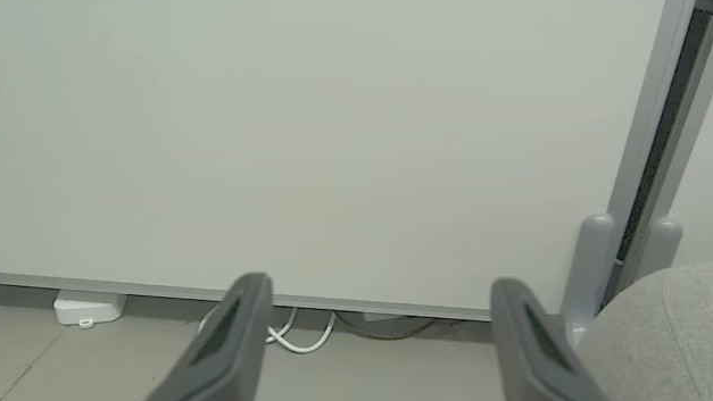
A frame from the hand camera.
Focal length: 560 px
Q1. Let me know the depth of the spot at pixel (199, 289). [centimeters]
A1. 80.1 centimeters.

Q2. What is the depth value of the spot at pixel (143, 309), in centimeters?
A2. 87.8 centimeters.

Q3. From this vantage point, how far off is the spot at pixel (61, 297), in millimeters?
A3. 857 millimeters.

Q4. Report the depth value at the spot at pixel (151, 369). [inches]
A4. 30.0 inches.

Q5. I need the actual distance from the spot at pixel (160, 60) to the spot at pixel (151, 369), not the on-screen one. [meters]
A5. 0.412 meters.

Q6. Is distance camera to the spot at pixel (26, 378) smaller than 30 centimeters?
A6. No.

